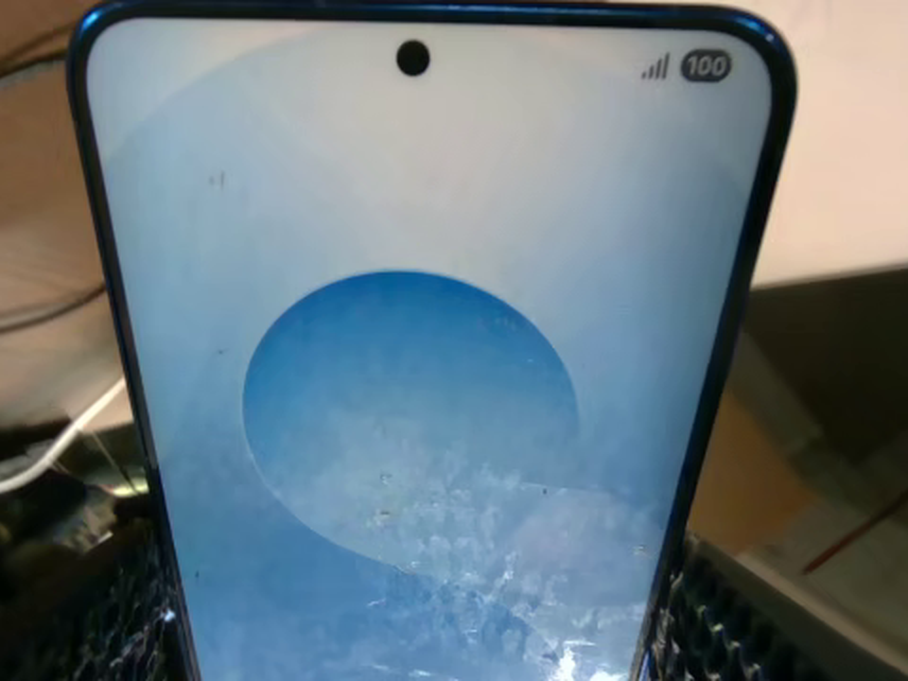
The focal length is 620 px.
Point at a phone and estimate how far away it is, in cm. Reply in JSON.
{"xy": [430, 195], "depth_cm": 6.4}
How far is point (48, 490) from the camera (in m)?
0.561
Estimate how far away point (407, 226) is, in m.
0.065
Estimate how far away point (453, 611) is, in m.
0.088
